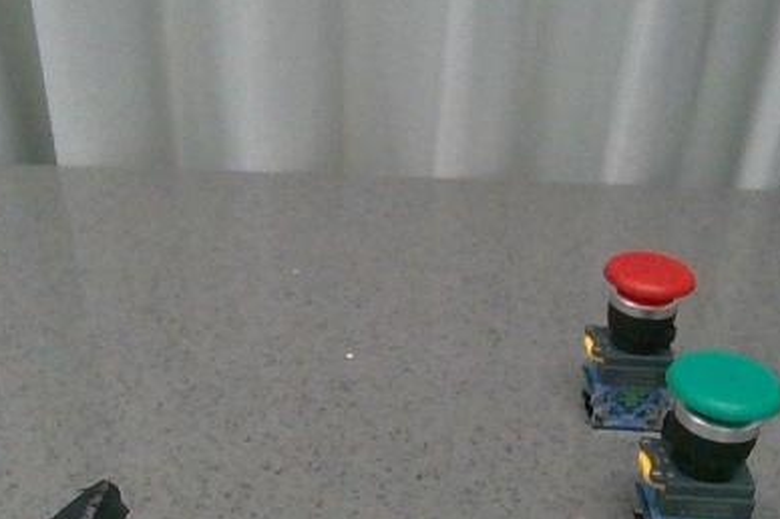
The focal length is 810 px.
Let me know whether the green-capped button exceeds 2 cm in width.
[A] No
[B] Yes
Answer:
B
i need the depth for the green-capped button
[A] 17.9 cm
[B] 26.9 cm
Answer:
B
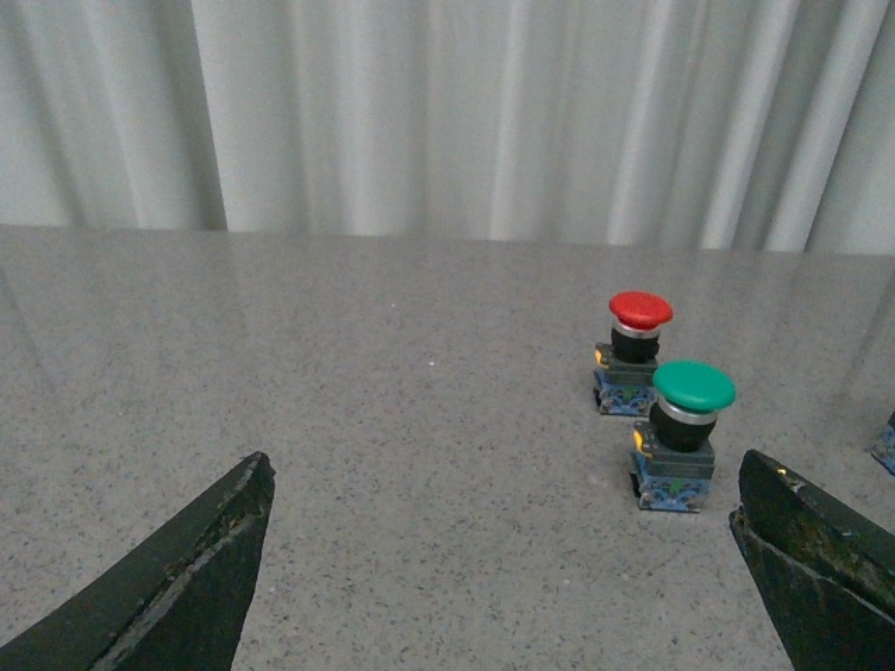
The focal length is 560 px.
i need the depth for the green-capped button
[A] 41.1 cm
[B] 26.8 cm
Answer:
B
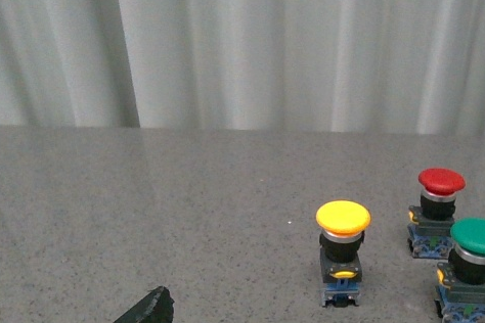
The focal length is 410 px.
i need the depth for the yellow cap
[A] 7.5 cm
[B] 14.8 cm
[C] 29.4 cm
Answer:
C
